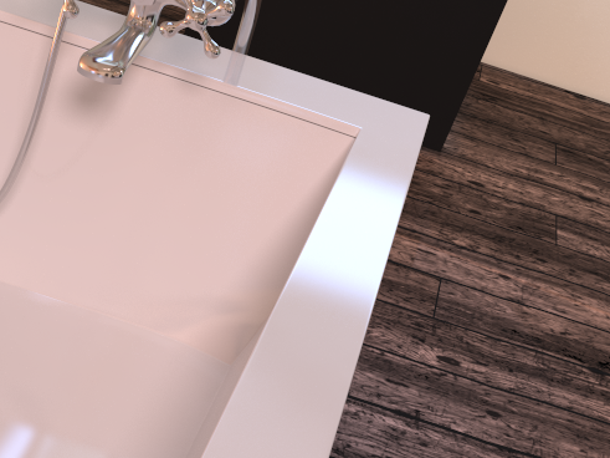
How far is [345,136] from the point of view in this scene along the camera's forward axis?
60.5 inches

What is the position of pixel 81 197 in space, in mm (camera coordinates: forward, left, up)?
(1609, 325, 45)

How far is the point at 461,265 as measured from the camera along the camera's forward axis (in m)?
2.79

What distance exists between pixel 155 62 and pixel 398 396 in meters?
0.95

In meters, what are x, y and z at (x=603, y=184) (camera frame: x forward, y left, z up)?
(3.59, -0.96, 0.14)

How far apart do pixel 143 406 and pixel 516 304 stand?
1424 millimetres

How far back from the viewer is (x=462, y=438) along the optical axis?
6.99 ft

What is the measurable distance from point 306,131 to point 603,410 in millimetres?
1170

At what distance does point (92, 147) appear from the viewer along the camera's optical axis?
5.21ft

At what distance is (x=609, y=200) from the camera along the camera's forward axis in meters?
3.48

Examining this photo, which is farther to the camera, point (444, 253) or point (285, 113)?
point (444, 253)

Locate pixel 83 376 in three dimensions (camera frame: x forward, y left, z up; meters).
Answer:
(1.49, 0.30, -0.20)

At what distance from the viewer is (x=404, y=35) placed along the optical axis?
3.30m

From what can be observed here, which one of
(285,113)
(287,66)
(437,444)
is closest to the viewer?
(285,113)

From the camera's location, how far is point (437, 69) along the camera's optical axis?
3.33 m

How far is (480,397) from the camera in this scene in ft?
7.47

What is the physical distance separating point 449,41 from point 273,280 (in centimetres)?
185

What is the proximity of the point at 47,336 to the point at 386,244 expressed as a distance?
57cm

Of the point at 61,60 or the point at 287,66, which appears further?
the point at 287,66

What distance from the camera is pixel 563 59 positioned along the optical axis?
4.37 meters

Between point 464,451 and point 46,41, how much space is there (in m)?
1.10

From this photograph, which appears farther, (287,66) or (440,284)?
(287,66)

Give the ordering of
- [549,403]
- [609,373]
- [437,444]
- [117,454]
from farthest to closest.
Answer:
[609,373] → [549,403] → [437,444] → [117,454]
